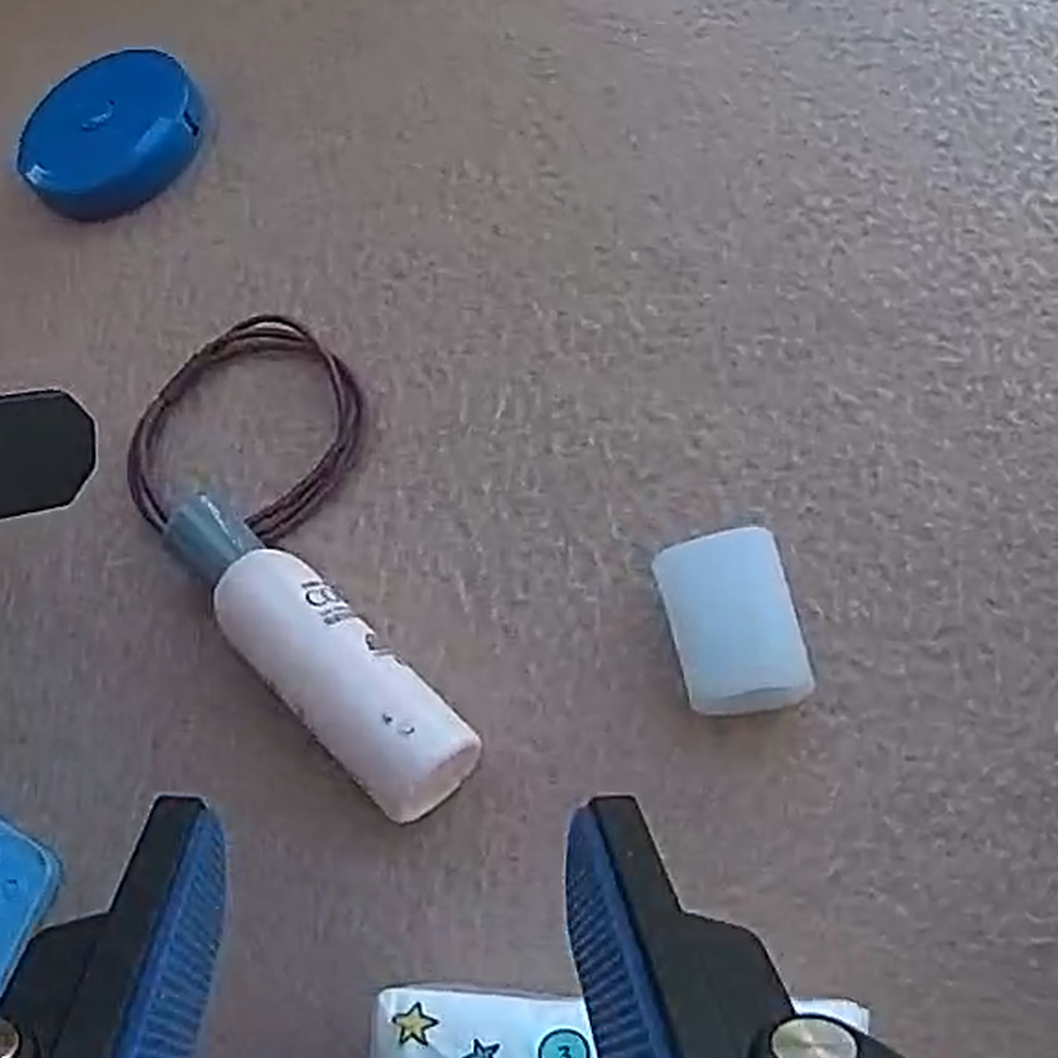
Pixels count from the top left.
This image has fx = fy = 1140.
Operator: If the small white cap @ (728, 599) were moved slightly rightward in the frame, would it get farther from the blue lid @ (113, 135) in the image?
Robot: Yes.
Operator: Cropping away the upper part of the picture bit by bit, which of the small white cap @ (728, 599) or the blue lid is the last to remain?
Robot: The small white cap.
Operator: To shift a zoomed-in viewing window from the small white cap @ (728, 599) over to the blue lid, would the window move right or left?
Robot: Left.
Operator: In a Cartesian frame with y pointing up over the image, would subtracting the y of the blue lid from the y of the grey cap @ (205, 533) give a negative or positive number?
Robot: Negative.
